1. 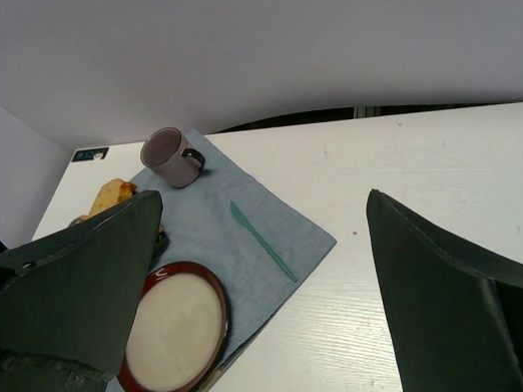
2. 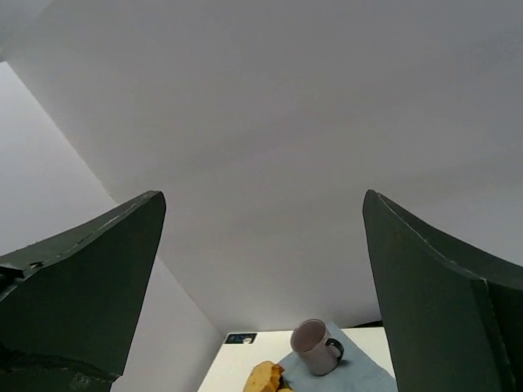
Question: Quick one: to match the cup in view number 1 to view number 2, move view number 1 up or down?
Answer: Down

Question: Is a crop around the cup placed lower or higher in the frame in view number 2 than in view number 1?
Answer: Lower

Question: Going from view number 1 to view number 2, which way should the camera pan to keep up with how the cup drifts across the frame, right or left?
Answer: Right

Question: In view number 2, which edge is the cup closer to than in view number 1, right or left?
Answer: Right

